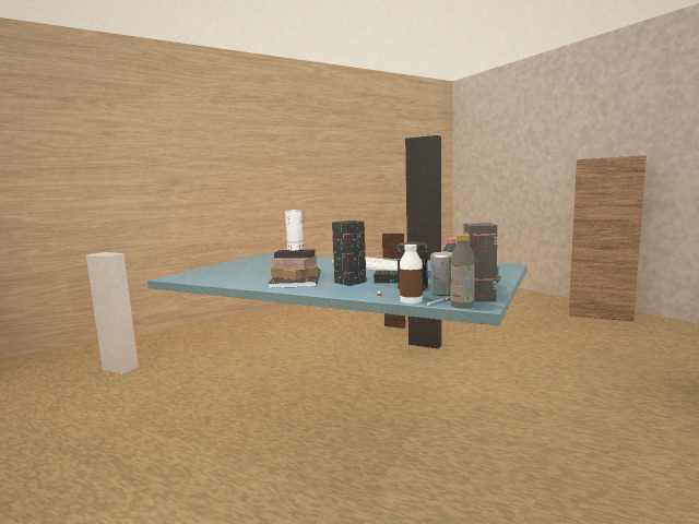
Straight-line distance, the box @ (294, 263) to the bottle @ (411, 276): 0.4 meters.
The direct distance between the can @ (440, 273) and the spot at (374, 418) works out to 1.4 meters.
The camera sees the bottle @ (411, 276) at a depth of 1.1 meters.
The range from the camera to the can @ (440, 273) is 1.1 meters.
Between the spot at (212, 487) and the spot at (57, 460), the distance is 0.8 meters.
